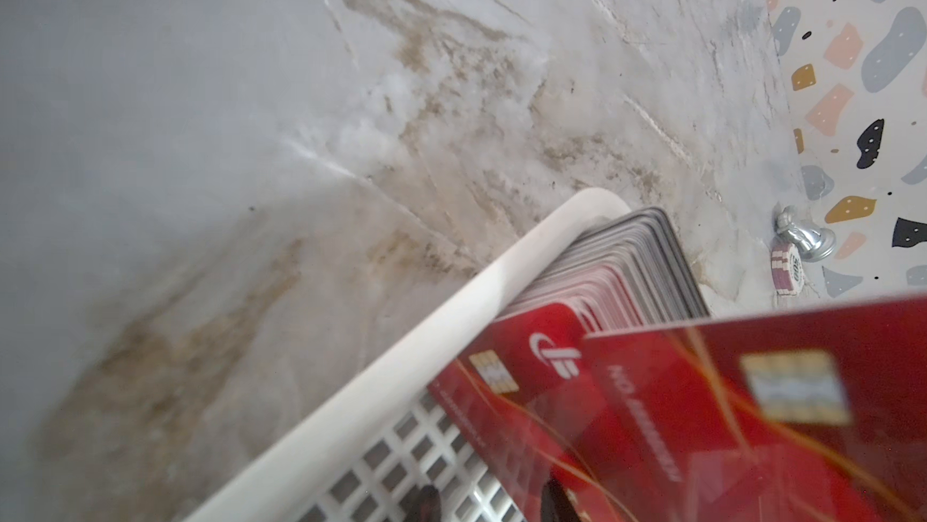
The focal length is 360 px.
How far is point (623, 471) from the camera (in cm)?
7.6
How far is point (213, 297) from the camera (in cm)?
7.7
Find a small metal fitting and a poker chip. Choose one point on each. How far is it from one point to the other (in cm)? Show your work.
Small metal fitting: pixel (807, 236), depth ≈ 29.5 cm
Poker chip: pixel (787, 270), depth ≈ 27.6 cm
Difference in the image plane ≈ 4.2 cm
Depth difference = 29.5 - 27.6 = 1.9 cm
Straight-line distance = √(difference in the image plane² + depth difference²) = √(4.2² + 1.9²) = 4.6 cm
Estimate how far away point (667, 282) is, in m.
0.08
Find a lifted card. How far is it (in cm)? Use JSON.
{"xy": [817, 437], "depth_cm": 4.7}
